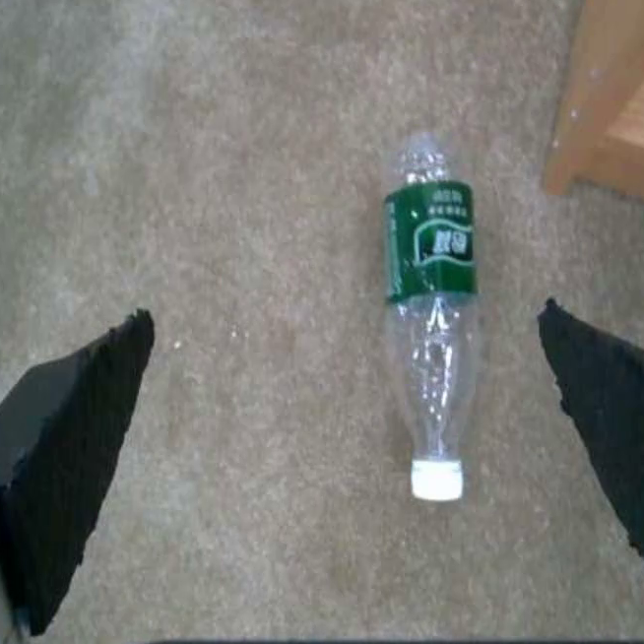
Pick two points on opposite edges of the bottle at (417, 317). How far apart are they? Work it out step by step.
Physical span ~ 6.0 cm
Endpoints: (385, 319), (478, 314)
Apparent span = sqrt((478 - 385)**2 + (319 - 314)**2) = 93 px
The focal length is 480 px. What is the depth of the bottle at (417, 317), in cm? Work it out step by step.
Distance from the camera = focal length * physical span / apparent span = 480 * 6.0 / 93 = 31.0 cm
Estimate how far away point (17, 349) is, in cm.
39.1
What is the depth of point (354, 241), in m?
0.376
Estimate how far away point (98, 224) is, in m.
0.398
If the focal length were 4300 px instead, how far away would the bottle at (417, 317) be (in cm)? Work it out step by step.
Distance from the camera = focal length * physical span / apparent span = 4300 * 6.0 / 93 = 277.4 cm
